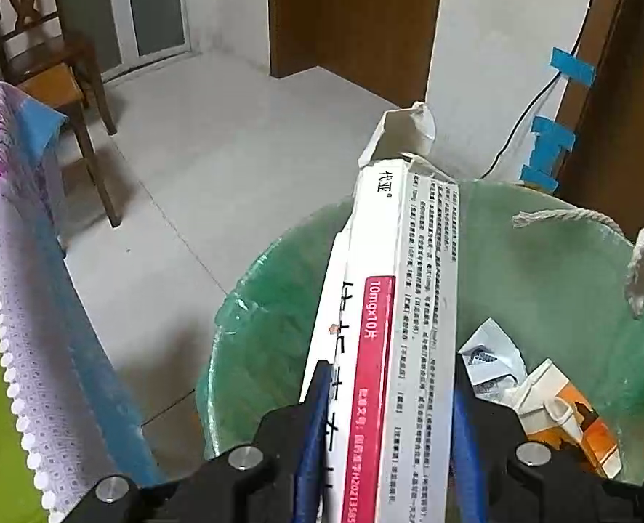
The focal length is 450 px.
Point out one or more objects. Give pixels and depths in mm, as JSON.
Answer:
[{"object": "white carton", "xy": [393, 367], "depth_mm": 94}, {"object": "green bin", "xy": [256, 322], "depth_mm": 199}]

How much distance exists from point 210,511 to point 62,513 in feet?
0.32

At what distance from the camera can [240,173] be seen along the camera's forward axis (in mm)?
1449

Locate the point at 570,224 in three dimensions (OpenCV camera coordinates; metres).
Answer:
(0.148, -0.023, 0.237)

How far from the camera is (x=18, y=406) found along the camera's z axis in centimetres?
14.2

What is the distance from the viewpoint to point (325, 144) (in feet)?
5.09

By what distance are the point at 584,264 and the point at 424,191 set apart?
0.18 metres

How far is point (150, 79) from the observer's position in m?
2.02

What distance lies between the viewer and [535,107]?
3.323 feet

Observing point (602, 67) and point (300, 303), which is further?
point (602, 67)

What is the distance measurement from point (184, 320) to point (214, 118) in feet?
3.19

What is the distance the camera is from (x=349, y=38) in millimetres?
1743

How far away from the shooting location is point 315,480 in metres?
0.09

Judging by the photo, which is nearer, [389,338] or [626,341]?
[389,338]

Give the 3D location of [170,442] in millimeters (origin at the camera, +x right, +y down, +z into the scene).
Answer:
(-334, 377, 859)

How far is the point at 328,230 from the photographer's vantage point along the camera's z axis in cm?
23.7

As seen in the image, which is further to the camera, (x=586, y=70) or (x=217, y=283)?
(x=217, y=283)

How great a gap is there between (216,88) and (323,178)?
2.825 ft
